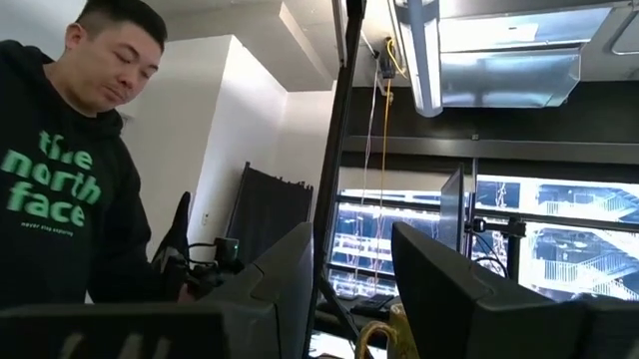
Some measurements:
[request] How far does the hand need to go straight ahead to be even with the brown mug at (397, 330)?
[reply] Around 6.7 inches
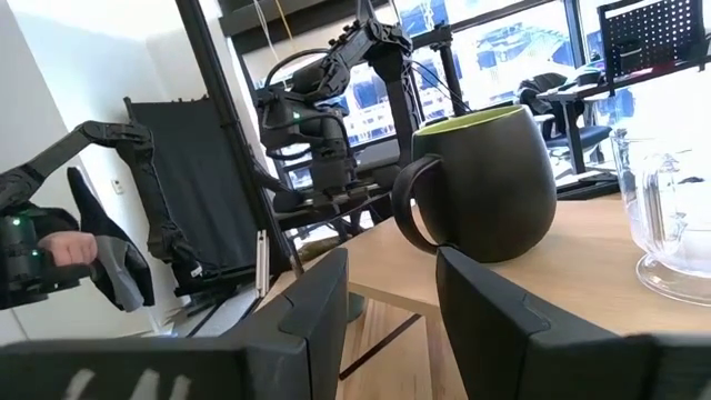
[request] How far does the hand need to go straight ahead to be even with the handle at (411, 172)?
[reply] Around 5.5 inches
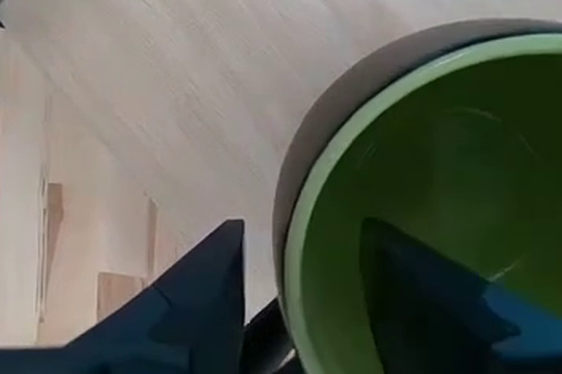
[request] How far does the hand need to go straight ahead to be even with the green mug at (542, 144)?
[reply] Around 1.0 inches
